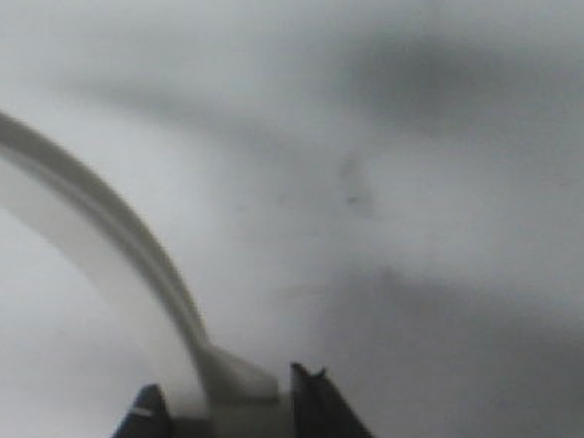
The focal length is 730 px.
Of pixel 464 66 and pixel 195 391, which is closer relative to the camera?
pixel 195 391

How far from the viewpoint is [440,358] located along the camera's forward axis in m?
0.188

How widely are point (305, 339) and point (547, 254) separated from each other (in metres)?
0.062

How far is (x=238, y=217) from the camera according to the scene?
0.184m

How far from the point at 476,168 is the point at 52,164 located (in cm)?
11.5

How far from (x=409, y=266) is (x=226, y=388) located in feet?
0.294

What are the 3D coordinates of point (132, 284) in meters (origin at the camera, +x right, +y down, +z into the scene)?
(-0.021, 0.009, 0.095)

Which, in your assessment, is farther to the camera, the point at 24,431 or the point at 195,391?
the point at 24,431

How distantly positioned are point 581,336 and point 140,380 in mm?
112

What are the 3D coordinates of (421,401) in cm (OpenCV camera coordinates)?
(3.3, 4.7, 19.0)

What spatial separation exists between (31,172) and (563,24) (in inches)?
5.28

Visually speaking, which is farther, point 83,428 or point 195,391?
point 83,428

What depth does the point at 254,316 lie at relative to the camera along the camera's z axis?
188mm

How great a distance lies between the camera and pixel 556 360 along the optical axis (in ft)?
0.617

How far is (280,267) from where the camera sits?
0.186 meters

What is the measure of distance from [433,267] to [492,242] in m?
0.015

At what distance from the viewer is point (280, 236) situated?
0.606 feet

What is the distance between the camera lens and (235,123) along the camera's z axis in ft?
0.594

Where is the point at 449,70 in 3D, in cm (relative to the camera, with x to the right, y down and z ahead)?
(3.7, -3.5, 17.9)

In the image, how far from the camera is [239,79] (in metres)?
0.180

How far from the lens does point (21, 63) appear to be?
0.591ft
